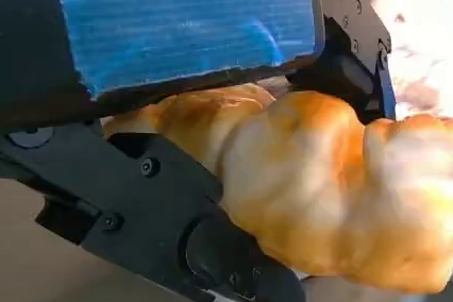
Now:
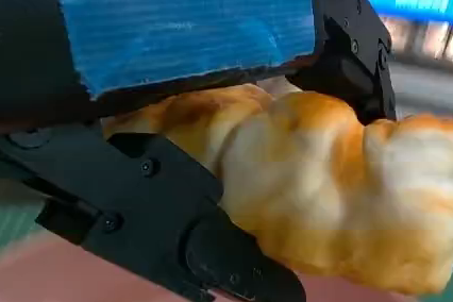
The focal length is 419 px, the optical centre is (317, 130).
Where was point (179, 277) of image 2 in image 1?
on the gripper
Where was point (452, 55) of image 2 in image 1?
out of view
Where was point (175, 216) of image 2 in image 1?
on the gripper
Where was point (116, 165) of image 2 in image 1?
on the gripper
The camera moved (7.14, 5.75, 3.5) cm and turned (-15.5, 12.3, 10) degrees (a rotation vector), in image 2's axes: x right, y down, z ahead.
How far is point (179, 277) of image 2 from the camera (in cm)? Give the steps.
Same point in image 1: it moves with the camera, so can't triangulate
Depth by eye ≈ 8.4 cm
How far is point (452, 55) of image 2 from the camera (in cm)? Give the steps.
Same point in image 1: out of view, so can't triangulate
Depth by eye ≈ 131.4 cm
